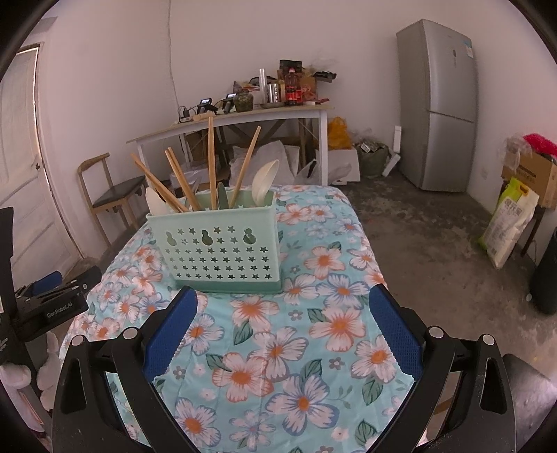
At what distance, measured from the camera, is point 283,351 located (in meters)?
0.222

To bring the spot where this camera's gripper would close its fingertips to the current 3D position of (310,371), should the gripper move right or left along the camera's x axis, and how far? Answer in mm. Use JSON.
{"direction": "right", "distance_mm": 26}

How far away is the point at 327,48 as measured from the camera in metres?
1.460

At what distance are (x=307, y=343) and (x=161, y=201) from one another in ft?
0.900

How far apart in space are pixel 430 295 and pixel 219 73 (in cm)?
250.8

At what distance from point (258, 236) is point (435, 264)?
1075mm

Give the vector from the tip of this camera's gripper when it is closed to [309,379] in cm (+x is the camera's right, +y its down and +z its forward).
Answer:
(2.5, 12.3, 6.0)

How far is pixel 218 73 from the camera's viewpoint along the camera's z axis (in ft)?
5.597

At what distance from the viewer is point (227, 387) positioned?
183mm

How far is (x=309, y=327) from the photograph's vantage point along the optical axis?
247 mm

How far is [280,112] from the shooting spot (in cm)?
86.5

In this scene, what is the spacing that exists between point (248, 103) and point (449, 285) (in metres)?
1.485

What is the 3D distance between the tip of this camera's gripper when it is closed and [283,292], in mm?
178

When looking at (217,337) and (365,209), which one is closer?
(217,337)

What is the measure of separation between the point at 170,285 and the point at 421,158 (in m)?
1.917

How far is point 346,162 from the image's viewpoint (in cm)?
166.2

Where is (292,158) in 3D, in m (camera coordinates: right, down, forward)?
(0.056, -0.519, 1.502)

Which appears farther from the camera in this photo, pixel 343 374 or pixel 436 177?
pixel 436 177

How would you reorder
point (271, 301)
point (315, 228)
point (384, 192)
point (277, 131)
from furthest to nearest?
point (277, 131)
point (384, 192)
point (315, 228)
point (271, 301)

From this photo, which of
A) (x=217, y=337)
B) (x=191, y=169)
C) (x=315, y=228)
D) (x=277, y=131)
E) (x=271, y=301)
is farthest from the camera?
(x=277, y=131)

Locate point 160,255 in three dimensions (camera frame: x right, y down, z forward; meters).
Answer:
(-0.239, 0.050, 0.360)

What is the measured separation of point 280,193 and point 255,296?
287mm

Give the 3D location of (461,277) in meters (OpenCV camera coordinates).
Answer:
(0.910, 0.246, 0.814)

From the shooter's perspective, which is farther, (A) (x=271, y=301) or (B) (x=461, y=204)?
(B) (x=461, y=204)

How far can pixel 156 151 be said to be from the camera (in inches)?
69.88

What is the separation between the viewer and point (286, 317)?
0.259 metres

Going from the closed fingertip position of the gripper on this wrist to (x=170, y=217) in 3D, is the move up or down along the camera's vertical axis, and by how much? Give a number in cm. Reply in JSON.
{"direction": "up", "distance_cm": 5.3}
